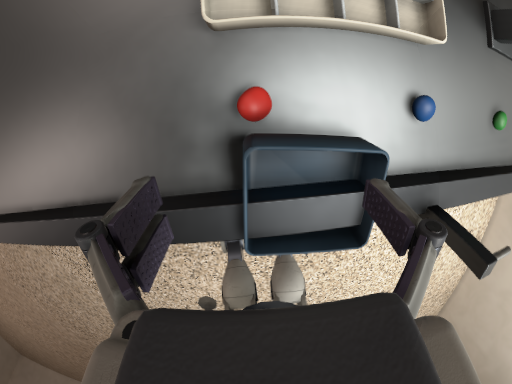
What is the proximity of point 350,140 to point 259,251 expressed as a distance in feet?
0.417

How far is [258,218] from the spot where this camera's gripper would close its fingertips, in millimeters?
76

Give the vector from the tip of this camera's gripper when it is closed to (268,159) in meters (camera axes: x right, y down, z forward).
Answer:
(0.007, -0.035, 0.078)

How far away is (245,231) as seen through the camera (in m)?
0.190

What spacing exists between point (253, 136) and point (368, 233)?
5.47 inches

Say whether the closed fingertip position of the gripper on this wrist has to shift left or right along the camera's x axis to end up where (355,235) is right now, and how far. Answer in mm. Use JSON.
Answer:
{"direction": "right", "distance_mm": 98}

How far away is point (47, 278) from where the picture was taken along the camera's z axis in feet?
4.677

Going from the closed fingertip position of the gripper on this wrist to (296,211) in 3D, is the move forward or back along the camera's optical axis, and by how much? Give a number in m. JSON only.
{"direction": "forward", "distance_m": 0.073}

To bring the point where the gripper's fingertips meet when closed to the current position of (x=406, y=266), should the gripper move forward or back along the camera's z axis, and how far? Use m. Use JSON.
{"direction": "back", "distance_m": 0.063}

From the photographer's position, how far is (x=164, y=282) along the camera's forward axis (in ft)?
4.662

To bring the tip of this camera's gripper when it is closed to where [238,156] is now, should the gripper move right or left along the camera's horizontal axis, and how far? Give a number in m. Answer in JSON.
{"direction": "left", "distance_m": 0.021}

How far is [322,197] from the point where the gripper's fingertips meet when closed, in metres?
0.087

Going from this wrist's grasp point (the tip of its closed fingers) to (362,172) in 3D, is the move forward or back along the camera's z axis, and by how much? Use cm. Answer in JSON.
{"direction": "forward", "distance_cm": 8.1}

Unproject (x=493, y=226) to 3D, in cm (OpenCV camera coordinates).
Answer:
(227.5, 33.1, 138.4)

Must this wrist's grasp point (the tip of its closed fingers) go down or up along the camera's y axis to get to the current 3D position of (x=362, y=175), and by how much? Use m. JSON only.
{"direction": "up", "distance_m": 0.021}

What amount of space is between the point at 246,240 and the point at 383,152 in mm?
135

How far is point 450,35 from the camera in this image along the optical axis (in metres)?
0.155

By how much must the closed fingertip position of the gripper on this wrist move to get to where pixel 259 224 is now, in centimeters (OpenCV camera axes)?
(-0.2, 2.4, 7.7)

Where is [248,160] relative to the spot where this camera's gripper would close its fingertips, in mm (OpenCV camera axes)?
(-11, -34, 77)

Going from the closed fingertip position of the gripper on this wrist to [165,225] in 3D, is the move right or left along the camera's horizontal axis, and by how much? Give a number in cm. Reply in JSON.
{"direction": "left", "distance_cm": 5.9}
